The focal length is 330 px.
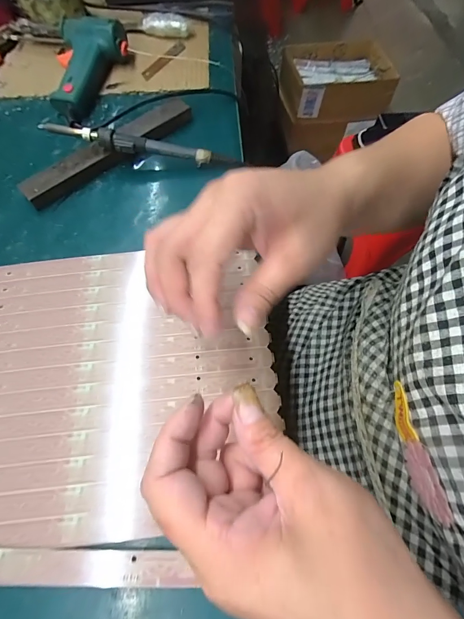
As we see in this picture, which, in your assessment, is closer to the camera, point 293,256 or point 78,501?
point 293,256

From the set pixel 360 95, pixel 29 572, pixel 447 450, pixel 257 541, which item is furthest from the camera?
pixel 360 95

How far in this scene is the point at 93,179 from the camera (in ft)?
1.188

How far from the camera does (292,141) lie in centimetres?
121.9

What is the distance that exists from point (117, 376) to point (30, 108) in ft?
1.309

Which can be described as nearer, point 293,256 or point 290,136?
point 293,256

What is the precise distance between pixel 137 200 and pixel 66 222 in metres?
0.076

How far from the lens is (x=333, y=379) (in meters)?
0.296

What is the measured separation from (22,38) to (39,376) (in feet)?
1.672

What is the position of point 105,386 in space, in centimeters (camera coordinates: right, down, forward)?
(-9.7, 5.9, 25.1)

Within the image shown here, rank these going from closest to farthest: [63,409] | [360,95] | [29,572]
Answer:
[29,572]
[63,409]
[360,95]

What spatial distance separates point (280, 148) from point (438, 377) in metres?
1.222

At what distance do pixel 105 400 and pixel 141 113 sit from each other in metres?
0.334

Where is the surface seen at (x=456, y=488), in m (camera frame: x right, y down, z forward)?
(0.106, 0.084, 0.154)

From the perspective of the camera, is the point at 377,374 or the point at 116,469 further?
the point at 377,374

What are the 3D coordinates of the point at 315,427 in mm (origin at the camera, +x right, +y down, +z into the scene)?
(75, 106, 292)

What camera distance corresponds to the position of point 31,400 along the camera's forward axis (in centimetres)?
24.9

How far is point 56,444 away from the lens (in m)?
0.234

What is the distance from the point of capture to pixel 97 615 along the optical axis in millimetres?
198

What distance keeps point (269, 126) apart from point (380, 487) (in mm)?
1210

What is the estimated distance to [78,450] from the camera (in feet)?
0.760

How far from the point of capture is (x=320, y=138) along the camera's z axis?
4.051 ft

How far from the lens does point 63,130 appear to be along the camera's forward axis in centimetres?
34.7
